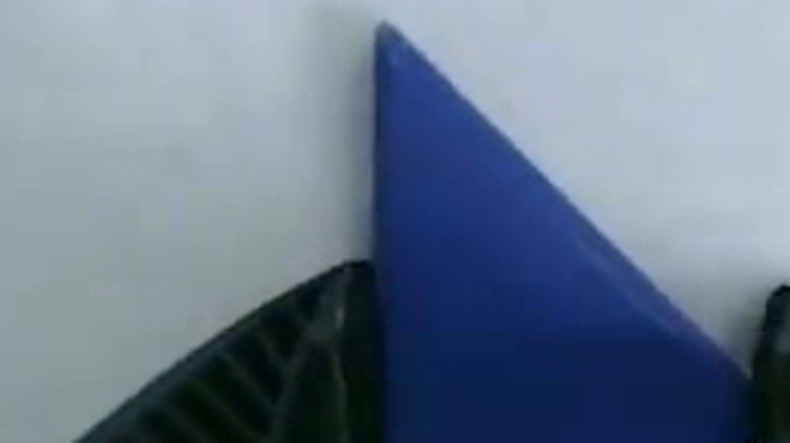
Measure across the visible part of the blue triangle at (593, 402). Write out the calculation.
Real span ≈ 3.4 cm
Edge pixels: (378, 402), (749, 402)
Span in pixels = 749 - 378 = 371 px
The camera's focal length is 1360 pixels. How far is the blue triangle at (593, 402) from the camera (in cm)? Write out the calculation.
Depth = focal length · real span / span in pixels = 1360 · 3.4 / 371 = 12.5 cm
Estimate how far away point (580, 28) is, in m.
0.131
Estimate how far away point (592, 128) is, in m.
0.132
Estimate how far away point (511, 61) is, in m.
0.131
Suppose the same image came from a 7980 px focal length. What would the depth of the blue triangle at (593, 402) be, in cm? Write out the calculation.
Depth = focal length · real span / span in pixels = 7980 · 3.4 / 371 = 73.1 cm
